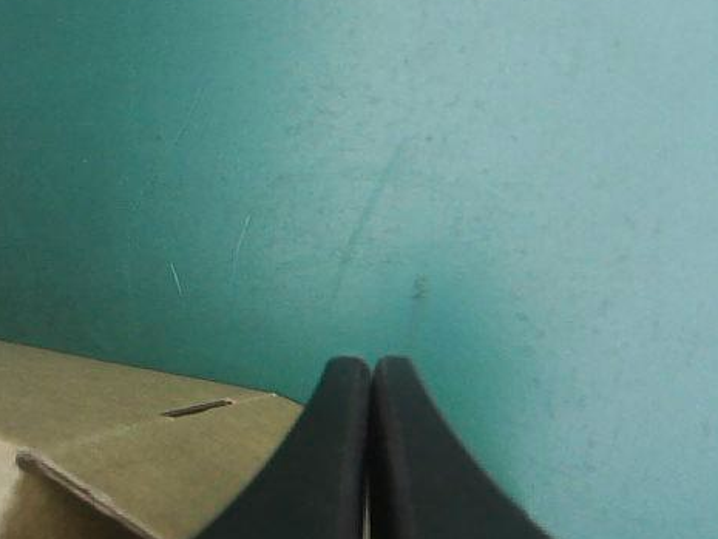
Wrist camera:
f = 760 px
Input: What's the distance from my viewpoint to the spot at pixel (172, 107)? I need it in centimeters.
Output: 29.9 centimeters
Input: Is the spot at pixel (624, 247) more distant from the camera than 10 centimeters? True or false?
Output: true
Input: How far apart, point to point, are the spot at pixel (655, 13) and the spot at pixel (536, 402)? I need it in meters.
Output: 0.151 meters
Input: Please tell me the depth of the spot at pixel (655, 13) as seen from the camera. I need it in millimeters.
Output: 281 millimeters
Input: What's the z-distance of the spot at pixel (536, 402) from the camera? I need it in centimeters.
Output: 28.2 centimeters
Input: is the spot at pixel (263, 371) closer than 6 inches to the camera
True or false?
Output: false
